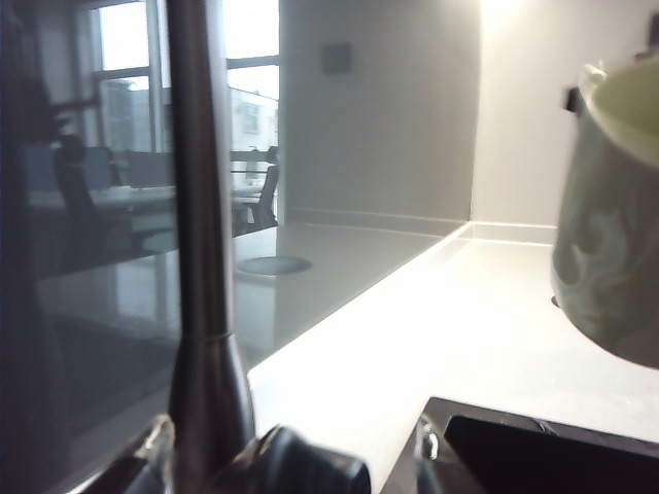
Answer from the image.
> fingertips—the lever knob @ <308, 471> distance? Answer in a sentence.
From the fingertips, the distance to the lever knob @ <308, 471> comes to 2.4 in.
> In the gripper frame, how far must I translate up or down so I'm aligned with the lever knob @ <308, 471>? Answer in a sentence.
In the end effector's frame, the vertical correction needed to align with the lever knob @ <308, 471> is 2.1 in down.
